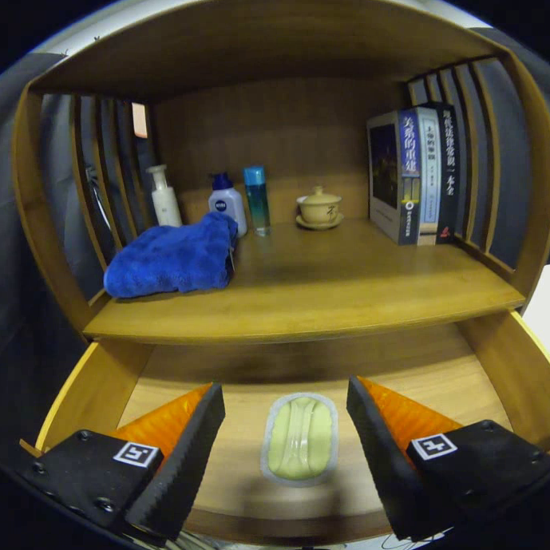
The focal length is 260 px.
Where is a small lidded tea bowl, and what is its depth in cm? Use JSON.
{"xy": [318, 207], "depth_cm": 43.1}
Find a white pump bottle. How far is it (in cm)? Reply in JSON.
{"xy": [164, 195], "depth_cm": 41.3}
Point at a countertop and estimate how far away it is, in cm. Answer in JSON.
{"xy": [308, 292], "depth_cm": 28.5}
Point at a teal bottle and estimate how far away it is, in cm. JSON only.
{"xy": [257, 199], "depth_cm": 43.6}
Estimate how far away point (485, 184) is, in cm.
25.1
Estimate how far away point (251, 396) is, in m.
0.296
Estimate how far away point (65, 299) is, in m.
0.224
